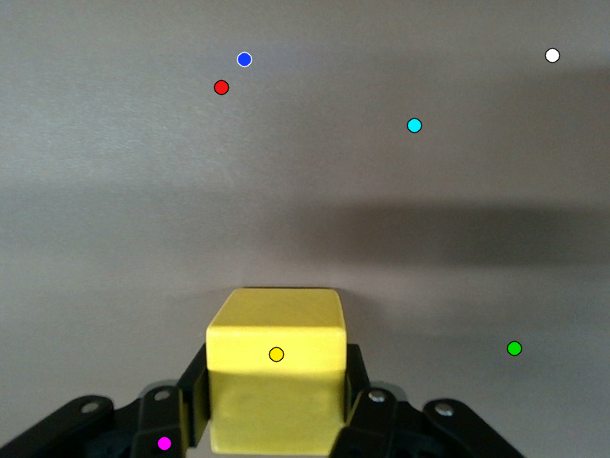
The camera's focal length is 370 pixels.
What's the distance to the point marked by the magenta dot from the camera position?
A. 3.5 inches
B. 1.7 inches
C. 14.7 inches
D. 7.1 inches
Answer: A
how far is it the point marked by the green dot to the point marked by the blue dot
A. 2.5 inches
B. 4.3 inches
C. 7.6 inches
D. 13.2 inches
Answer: C
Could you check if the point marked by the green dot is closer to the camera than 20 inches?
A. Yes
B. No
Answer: A
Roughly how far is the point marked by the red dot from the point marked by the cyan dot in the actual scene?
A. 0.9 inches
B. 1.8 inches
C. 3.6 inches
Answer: C
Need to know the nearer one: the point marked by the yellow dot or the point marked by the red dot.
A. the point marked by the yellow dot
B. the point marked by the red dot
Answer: A
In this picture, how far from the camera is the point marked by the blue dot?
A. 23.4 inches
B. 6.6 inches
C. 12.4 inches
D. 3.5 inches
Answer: B
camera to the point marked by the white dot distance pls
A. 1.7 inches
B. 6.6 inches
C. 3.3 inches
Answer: B
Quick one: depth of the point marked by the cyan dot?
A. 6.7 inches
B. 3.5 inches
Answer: A
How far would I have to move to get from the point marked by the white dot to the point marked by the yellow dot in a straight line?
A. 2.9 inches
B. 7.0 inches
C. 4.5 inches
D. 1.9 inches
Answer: B
